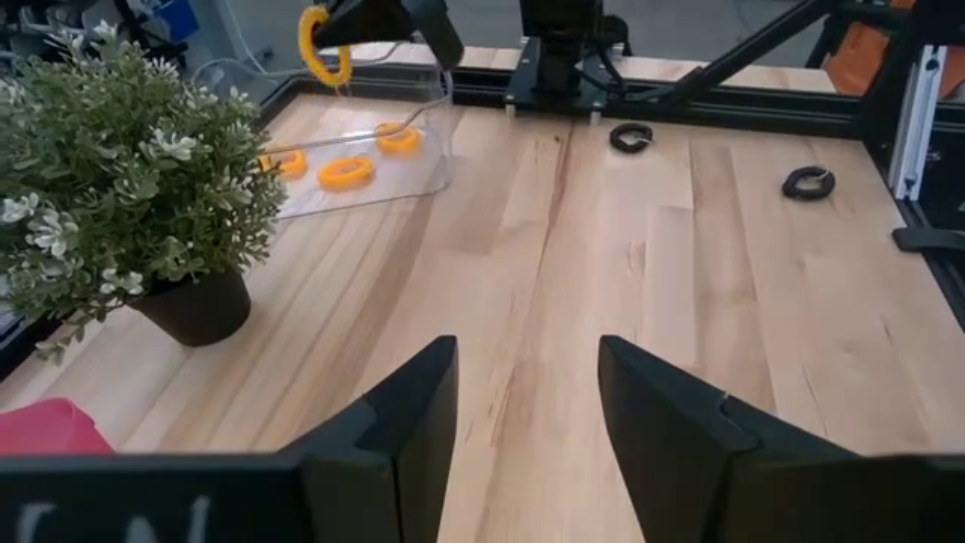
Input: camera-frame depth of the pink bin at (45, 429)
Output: Approx. 0.294 meters
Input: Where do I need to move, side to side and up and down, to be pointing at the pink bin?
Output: Left 0.279 meters, down 0.132 meters
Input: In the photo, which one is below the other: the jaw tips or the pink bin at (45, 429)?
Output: The pink bin at (45, 429)
